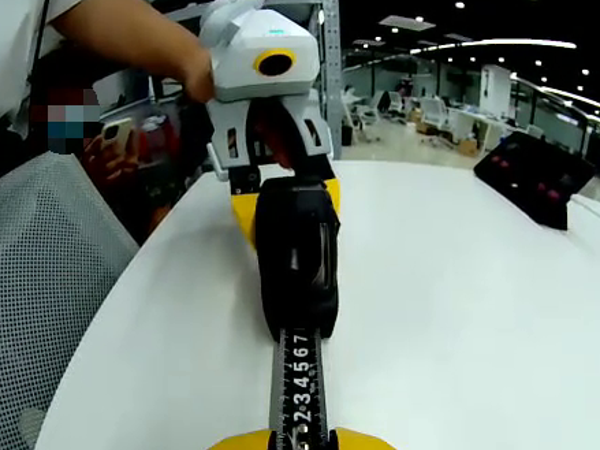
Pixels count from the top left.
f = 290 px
The surface at (321,449) has a depth from the camera of 9.1 cm.
The actual distance between the surface at (537,240) and the case at pixel (300,256) is close to 30.0 cm.
The Euclidean distance from the surface at (481,411) to the surface at (131,328) measures 23.5 cm.
From where the picture was taken, the case at pixel (300,256) is about 15.4 cm away.
The distance from the camera to the surface at (481,411) is 11.0 cm.
